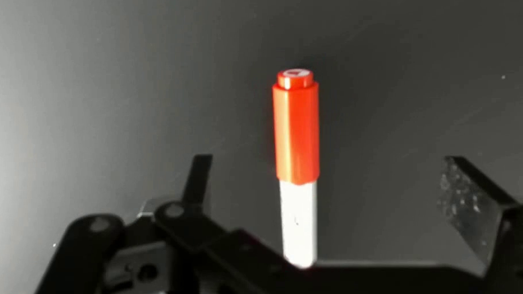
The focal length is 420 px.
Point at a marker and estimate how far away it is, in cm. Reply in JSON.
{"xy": [295, 88], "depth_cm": 17.2}
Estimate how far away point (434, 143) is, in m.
0.20
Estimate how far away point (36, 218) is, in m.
0.21
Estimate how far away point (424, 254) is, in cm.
22.6
